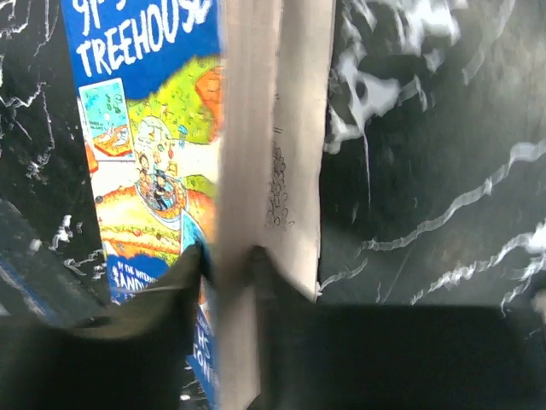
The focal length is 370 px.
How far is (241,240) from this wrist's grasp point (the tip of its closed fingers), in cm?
1.6

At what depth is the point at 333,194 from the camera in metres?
0.181

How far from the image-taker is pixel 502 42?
138 mm

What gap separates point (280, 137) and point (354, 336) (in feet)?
0.444

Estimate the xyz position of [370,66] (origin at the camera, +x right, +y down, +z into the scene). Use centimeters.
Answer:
(4.0, -5.7, 15.6)

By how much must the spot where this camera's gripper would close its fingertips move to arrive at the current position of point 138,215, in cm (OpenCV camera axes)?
(-5.0, -1.4, 3.7)

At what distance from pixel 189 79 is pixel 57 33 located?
0.428 ft

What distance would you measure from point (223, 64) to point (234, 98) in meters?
0.012

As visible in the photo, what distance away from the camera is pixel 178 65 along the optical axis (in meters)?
0.140

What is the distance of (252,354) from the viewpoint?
0.148 m

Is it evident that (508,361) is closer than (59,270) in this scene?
Yes

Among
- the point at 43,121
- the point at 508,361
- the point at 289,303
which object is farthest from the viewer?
the point at 43,121

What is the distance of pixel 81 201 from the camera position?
0.250m

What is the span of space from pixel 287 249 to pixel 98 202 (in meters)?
0.115

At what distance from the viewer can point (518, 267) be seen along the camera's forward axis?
162 mm

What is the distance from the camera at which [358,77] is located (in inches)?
6.27

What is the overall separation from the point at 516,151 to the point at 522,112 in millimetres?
15

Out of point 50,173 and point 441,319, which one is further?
point 50,173

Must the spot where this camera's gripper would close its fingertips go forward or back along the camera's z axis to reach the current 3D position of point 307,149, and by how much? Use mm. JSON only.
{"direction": "forward", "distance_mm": 24}

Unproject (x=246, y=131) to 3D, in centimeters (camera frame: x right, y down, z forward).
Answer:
(-1.0, -2.6, 13.1)

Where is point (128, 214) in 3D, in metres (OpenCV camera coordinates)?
(-0.077, 0.005, 0.192)

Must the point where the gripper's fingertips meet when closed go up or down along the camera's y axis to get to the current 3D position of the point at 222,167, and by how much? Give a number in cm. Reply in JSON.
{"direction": "up", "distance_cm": 3.2}

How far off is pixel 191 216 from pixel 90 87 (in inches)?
3.60

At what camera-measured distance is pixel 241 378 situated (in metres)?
0.149

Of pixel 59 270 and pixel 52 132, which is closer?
pixel 52 132

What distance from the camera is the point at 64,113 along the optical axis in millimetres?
228

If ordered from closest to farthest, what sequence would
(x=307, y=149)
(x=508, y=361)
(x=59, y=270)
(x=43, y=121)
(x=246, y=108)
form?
(x=508, y=361) → (x=246, y=108) → (x=307, y=149) → (x=43, y=121) → (x=59, y=270)
